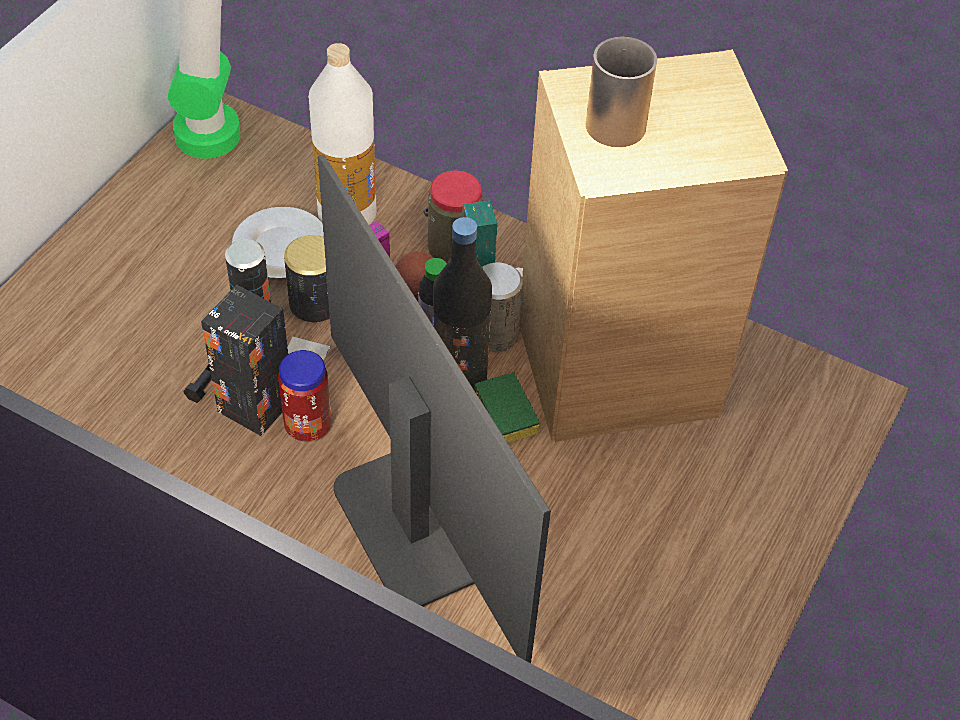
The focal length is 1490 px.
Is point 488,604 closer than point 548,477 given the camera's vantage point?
Yes

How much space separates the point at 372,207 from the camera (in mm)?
2201

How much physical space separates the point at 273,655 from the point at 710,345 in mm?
669

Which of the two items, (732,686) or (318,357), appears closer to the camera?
(732,686)

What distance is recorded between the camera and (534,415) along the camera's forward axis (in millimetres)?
1980

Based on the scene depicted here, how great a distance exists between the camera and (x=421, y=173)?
320.1cm

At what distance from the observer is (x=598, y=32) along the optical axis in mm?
3505

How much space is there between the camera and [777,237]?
3.119 m

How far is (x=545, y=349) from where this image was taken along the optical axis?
1.943m

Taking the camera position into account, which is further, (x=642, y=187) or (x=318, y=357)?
(x=318, y=357)

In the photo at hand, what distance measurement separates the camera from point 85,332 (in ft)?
6.815

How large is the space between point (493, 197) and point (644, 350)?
4.438ft

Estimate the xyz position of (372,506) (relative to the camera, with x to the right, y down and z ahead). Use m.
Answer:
(-0.138, 0.188, 1.905)

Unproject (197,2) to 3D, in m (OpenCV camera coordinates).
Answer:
(-0.395, -0.499, 2.075)

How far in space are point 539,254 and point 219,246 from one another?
543mm

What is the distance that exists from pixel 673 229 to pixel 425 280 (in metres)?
0.431

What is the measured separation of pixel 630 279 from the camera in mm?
1747
